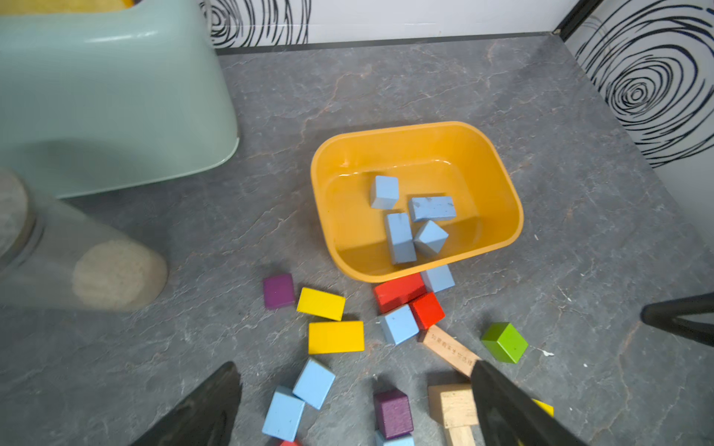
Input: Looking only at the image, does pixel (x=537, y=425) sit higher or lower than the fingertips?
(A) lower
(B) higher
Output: A
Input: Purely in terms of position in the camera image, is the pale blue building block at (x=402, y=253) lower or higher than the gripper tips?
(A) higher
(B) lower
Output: A
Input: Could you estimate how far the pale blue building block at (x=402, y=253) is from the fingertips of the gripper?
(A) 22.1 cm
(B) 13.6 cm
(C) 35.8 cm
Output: A
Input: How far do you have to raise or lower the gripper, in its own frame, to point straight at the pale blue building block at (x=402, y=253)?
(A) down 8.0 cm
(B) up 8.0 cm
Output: A
